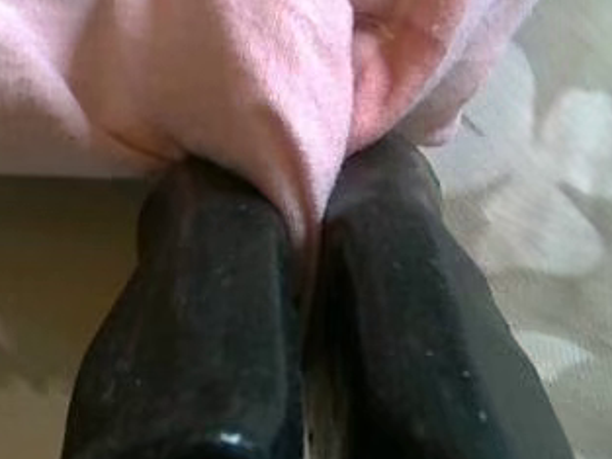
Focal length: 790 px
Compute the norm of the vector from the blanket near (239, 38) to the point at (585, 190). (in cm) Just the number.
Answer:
8.6
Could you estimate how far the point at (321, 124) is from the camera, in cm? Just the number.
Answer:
7.2
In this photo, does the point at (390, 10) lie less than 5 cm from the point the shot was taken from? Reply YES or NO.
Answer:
NO.
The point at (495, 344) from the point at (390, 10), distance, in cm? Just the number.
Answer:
4.1
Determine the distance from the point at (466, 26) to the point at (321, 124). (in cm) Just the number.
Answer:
2.9
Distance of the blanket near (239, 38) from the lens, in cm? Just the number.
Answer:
7.1
